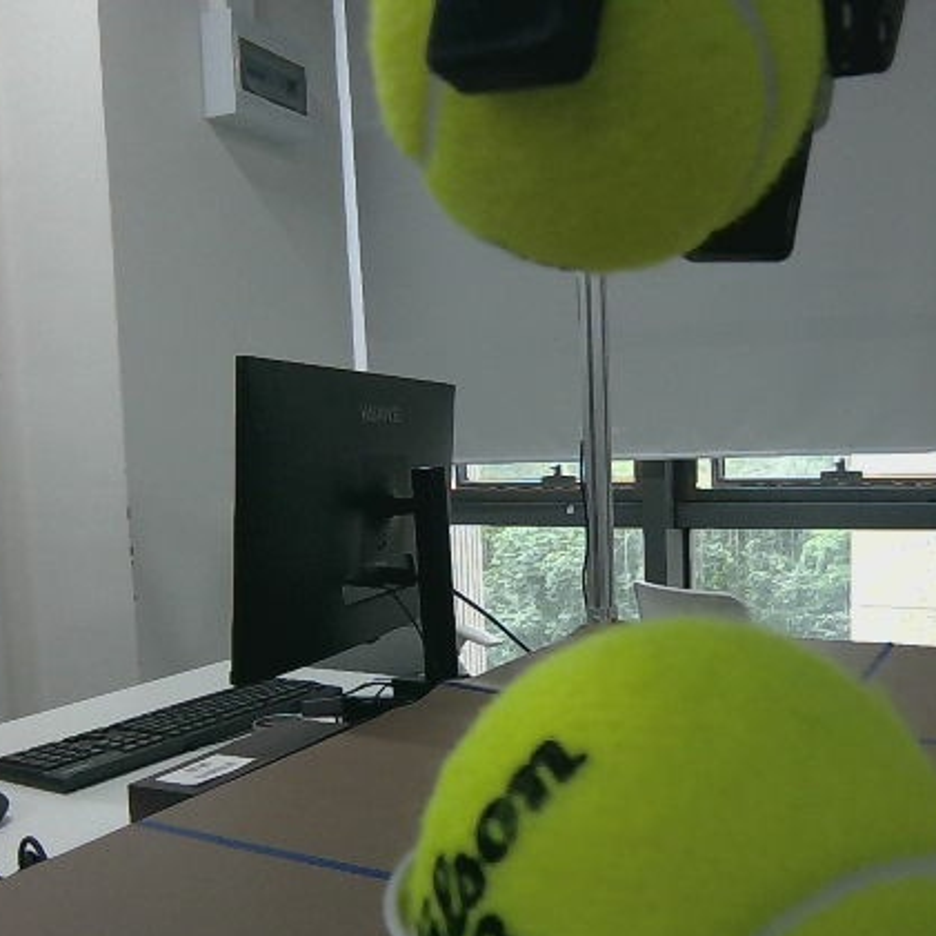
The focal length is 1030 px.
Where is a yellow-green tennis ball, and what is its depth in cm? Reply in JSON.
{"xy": [608, 172], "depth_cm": 15.7}
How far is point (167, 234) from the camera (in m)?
2.286
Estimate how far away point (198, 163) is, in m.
2.363
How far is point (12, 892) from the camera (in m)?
0.620
